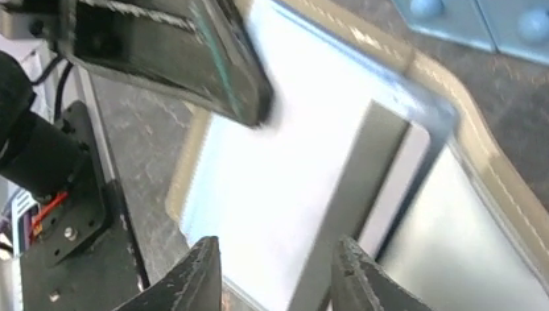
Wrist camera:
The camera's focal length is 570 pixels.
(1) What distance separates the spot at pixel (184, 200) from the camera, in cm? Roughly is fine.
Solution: Looks like 21 cm.
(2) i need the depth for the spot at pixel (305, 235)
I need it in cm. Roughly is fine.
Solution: I'd say 17 cm.
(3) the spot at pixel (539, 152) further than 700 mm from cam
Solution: no
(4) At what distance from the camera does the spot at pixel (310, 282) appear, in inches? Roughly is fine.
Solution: Around 7 in.
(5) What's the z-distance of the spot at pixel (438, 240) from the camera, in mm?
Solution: Around 144 mm.
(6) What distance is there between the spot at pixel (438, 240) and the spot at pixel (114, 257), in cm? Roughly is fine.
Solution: My estimate is 34 cm.
